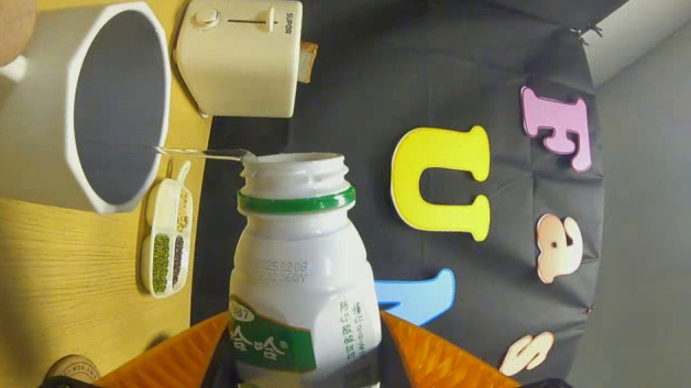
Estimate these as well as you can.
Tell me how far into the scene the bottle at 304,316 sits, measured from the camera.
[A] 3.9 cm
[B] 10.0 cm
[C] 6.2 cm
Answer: [B] 10.0 cm
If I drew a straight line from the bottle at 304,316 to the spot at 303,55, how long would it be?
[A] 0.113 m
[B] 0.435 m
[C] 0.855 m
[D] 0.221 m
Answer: [B] 0.435 m
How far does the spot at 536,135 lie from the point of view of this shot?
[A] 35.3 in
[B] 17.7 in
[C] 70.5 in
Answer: [A] 35.3 in
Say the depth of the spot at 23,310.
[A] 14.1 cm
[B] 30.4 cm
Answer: [A] 14.1 cm
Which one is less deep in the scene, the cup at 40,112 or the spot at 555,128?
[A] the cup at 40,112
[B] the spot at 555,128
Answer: [A] the cup at 40,112
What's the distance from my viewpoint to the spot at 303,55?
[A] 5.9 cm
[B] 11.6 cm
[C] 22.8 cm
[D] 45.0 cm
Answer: [D] 45.0 cm
